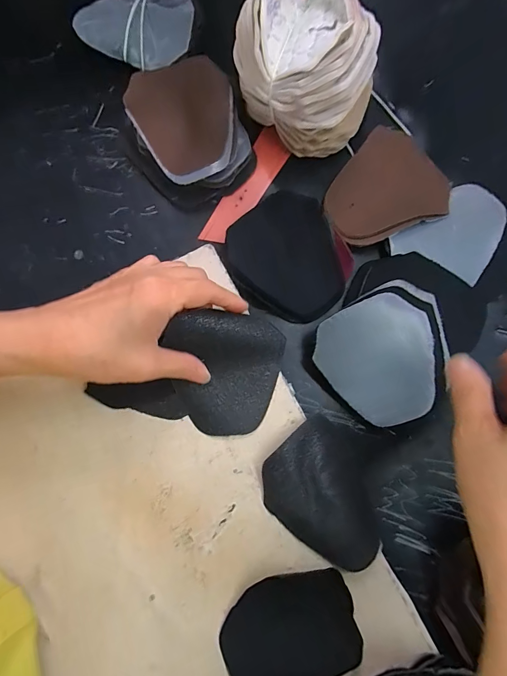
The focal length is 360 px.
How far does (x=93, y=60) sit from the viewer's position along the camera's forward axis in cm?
34.3

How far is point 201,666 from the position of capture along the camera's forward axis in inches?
9.99

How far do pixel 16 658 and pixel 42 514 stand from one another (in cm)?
8.1

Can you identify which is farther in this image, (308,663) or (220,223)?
(220,223)

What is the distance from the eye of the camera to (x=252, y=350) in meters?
0.277

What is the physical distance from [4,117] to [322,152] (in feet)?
0.995

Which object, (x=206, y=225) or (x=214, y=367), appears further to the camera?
(x=206, y=225)

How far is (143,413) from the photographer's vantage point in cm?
27.6

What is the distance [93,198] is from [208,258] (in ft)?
0.418

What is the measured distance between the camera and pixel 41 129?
1.084ft

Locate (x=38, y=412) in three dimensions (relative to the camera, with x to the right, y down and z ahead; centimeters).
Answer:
(-16.4, 5.7, 27.2)

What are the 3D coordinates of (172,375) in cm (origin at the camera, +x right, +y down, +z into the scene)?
(-5.7, 2.6, 25.0)

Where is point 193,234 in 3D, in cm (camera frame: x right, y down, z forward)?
(-5.4, -9.3, 32.1)

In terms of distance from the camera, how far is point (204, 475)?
272mm

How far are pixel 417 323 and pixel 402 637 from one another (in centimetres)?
23.1

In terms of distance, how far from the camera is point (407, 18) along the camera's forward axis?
325mm

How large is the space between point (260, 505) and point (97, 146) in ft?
1.126

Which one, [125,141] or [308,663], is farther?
[125,141]

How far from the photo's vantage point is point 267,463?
260mm

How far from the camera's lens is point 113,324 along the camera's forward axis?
20.6cm

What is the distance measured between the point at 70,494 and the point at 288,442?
0.169 meters
